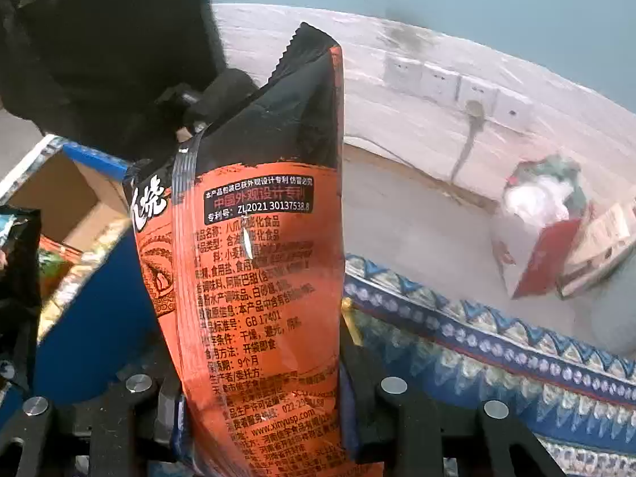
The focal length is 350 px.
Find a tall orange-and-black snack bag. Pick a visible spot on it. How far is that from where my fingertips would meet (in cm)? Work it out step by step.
Where the fingertips would meet: pixel (270, 327), depth ~ 12.9 cm
Tall orange-and-black snack bag: pixel (252, 272), depth ~ 7.7 cm
Forward = object depth - fingertip depth = 7.7 - 12.9 = -5.2 cm
Right of the fingertips ~ -0.4 cm
Down from the fingertips ~ -2.7 cm
Distance = sqrt(forward**2 + right**2 + down**2) = sqrt((-5.2)**2 + (-0.4)**2 + (-2.7)**2) = 5.9 cm
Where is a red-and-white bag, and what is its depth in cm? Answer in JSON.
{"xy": [538, 226], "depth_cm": 47.1}
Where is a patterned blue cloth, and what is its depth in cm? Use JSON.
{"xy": [511, 364], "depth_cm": 24.8}
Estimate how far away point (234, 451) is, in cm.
7.7
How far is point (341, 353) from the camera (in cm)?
9.0
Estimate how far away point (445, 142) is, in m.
0.739
